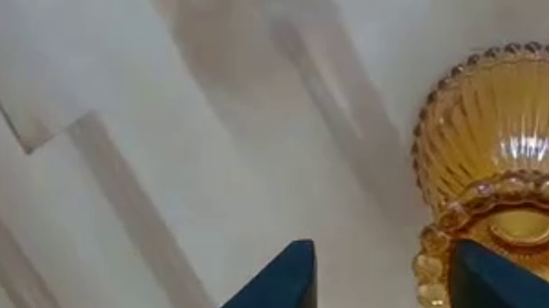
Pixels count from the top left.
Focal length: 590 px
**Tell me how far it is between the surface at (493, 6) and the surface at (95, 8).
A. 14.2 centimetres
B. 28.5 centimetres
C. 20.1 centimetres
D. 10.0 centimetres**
A

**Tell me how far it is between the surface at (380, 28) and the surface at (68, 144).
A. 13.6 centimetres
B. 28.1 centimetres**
A

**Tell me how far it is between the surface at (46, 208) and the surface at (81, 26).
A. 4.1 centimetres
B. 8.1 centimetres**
B

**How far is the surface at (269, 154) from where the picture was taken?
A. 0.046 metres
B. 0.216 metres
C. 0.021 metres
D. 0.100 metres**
B

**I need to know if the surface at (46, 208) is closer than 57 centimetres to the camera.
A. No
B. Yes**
B

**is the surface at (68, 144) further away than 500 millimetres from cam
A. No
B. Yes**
A

